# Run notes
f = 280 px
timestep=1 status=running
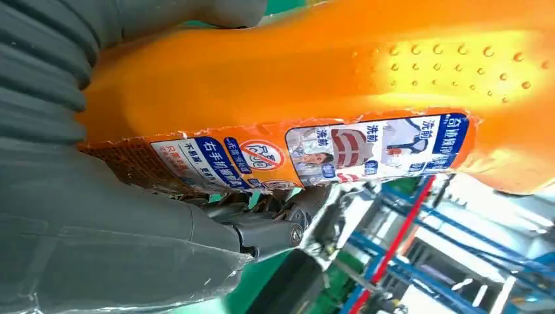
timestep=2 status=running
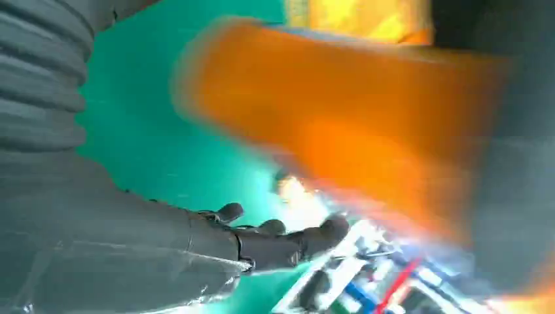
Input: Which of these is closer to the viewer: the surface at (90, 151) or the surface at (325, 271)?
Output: surface at (90, 151)
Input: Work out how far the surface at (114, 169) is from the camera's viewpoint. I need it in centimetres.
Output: 27
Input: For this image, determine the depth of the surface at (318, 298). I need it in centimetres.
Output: 81
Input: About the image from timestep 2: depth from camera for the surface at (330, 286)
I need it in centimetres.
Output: 85
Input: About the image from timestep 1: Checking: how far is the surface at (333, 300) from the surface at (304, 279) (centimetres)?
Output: 174
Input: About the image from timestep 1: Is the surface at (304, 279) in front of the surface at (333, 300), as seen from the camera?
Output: Yes.
